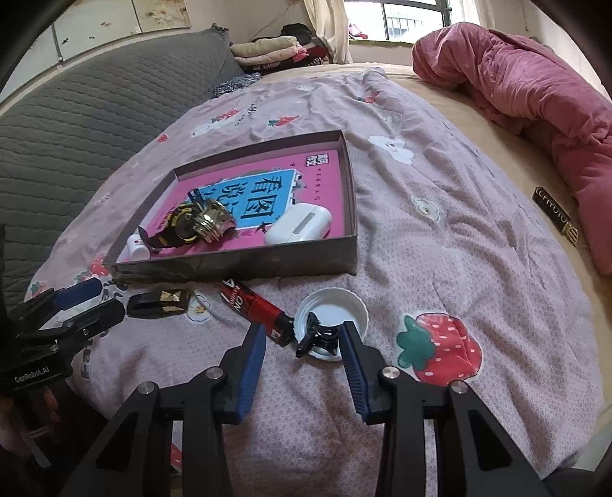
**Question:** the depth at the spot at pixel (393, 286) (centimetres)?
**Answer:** I'd say 15.2 centimetres.

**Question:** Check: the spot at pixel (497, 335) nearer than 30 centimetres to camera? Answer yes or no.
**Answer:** Yes

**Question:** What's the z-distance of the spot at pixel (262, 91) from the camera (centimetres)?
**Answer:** About 68.2 centimetres from the camera.

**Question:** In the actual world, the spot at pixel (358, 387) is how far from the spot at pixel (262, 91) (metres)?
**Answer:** ~0.943 metres

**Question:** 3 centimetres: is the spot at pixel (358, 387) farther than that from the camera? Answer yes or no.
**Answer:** Yes

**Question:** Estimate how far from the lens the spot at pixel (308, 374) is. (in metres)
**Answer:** It's roughly 0.143 metres from the lens.

